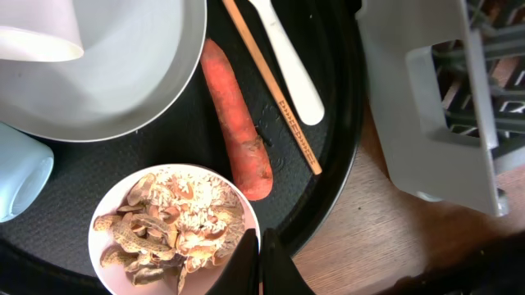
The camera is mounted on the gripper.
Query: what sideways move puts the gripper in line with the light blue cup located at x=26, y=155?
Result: 0.156 meters to the left
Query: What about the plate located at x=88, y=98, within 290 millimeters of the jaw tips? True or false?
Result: True
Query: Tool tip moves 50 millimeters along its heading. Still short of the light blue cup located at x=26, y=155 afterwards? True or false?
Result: True
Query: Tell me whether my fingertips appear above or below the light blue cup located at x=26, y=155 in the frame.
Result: Below
